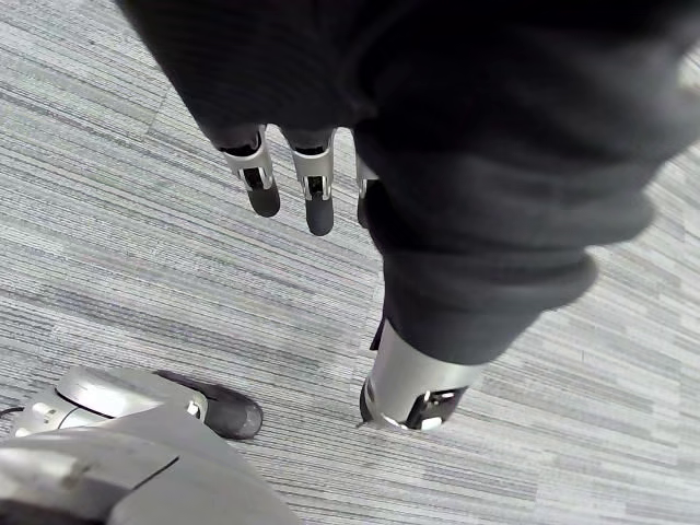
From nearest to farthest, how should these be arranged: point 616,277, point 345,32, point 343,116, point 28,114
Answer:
point 345,32
point 343,116
point 28,114
point 616,277

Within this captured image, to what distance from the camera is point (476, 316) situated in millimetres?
79

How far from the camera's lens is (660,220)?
0.902 metres

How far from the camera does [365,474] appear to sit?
0.590m

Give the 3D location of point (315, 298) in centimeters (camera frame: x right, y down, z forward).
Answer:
(-7.5, 4.1, 57.8)

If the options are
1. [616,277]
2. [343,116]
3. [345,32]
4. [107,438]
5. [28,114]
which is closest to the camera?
[345,32]

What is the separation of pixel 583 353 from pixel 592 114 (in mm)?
890

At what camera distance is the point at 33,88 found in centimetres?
47.2

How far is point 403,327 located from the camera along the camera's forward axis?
0.093 metres

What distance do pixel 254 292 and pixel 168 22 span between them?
504 millimetres

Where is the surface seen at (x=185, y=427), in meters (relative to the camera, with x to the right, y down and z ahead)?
(-0.101, 0.089, 0.197)

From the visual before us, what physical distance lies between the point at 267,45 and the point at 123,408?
30.1 centimetres

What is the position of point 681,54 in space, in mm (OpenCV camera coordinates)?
(46, -32, 47)

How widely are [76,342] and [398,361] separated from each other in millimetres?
552

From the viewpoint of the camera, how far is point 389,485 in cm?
60.4

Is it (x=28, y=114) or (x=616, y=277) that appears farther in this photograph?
(x=616, y=277)

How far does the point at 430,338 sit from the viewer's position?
8.7 cm

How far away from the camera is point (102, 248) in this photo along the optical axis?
485 millimetres

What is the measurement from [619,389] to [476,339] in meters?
0.961

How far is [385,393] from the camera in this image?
0.115 m

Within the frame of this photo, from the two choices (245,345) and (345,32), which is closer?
(345,32)

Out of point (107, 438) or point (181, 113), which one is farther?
point (181, 113)

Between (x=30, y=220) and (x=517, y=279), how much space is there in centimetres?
63.0
